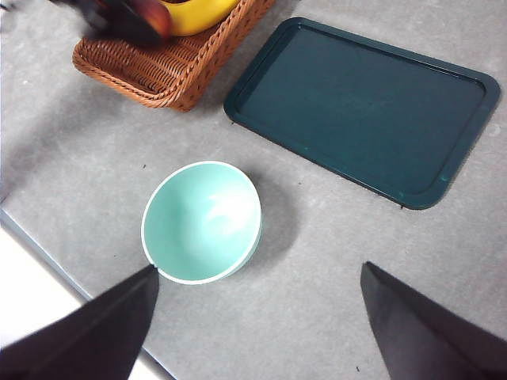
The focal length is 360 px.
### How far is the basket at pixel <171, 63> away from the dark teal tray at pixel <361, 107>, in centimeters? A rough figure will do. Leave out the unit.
26

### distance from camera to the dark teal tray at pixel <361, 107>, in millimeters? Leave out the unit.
391

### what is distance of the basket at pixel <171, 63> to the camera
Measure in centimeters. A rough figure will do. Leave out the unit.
49

